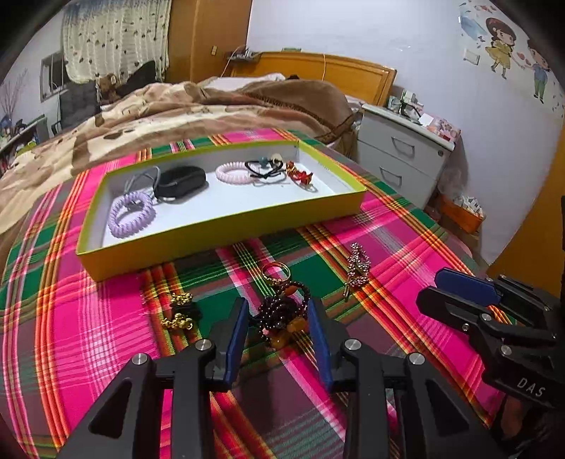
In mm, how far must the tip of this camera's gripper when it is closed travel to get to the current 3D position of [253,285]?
34

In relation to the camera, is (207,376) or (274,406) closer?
(207,376)

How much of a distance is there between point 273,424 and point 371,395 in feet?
0.24

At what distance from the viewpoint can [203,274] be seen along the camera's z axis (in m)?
0.16

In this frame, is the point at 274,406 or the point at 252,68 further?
the point at 252,68

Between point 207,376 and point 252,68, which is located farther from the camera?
point 252,68

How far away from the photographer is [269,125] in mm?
616

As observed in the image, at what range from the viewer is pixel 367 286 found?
168mm

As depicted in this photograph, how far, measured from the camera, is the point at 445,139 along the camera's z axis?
1.874 feet

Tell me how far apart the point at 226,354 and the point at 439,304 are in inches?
4.65

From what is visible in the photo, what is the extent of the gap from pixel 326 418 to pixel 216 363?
79 millimetres

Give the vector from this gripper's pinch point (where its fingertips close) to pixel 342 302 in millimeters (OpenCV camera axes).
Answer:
(47, 7, 24)

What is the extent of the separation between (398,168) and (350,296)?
2.643ft

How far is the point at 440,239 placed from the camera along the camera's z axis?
23.2 cm

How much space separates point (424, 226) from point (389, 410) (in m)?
0.24

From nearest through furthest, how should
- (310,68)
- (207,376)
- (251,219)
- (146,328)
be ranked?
(207,376), (146,328), (251,219), (310,68)

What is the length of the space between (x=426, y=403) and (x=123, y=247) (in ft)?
0.61

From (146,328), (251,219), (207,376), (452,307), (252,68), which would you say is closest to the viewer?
(207,376)

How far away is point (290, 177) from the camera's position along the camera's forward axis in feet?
0.89

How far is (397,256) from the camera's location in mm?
199

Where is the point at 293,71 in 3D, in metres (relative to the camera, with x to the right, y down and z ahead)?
(0.094, -1.257, 1.175)

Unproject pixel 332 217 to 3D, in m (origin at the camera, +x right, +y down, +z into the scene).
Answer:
(0.054, -0.030, 0.220)

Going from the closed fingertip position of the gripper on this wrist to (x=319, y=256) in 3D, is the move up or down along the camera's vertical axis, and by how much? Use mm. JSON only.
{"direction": "up", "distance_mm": 26}

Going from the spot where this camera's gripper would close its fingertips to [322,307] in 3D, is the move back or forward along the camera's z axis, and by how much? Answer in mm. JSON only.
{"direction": "back", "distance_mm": 24}

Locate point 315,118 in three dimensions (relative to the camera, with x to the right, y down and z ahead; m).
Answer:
(0.141, -0.503, 0.740)

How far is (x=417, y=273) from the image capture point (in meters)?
0.18

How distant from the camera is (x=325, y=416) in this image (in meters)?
0.10
